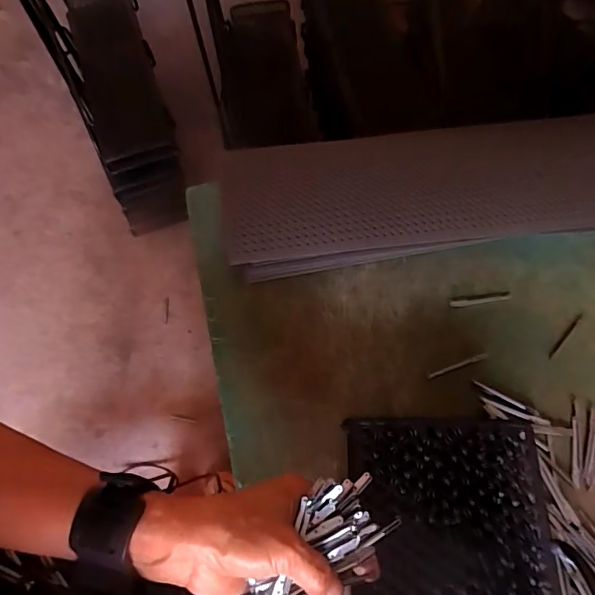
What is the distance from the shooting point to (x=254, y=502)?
27.0 cm

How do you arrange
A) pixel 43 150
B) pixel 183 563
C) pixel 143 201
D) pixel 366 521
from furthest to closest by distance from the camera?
1. pixel 43 150
2. pixel 143 201
3. pixel 366 521
4. pixel 183 563

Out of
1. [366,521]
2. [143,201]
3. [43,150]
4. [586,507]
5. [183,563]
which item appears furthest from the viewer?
[43,150]

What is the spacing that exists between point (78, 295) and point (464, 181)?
0.92 meters

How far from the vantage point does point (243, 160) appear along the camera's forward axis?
1.764ft

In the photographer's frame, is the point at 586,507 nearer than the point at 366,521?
No

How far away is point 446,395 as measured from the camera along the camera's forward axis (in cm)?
44.1

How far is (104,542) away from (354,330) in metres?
0.29

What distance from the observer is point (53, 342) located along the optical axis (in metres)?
1.06

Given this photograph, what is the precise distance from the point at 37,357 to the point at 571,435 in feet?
3.40

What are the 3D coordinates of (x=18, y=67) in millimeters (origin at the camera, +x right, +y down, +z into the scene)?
(-768, -631, 1385)

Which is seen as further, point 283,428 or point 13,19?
point 13,19

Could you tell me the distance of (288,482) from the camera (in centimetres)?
29.6

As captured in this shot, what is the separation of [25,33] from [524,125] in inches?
57.60

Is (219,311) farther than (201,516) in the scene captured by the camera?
Yes

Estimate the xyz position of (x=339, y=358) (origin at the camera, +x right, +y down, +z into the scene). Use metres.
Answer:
(0.042, 0.060, 0.453)

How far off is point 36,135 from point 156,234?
47.6 cm

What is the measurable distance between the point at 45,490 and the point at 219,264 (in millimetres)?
255

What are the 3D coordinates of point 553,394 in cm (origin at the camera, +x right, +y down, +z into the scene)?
(25.1, 9.5, 44.1)

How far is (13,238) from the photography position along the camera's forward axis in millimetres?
1177

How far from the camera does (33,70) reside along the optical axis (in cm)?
137.5

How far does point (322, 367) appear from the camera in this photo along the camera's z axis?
44.9 centimetres

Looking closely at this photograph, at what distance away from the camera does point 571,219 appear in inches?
19.71
